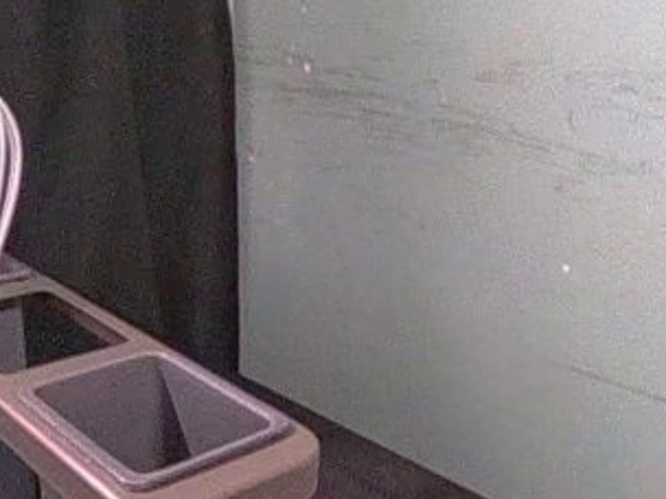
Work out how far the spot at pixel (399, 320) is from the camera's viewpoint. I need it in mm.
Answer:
Close to 919mm.
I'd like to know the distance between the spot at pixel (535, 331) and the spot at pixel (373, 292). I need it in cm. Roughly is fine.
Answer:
Approximately 19cm.
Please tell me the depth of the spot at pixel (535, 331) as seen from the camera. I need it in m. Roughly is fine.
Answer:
0.81m or so.
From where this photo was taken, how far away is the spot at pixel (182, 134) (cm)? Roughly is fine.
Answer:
The camera is 99cm from the spot at pixel (182, 134).
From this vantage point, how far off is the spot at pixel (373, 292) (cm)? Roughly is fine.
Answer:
It's about 93cm away.
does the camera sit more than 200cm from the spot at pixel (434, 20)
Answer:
no
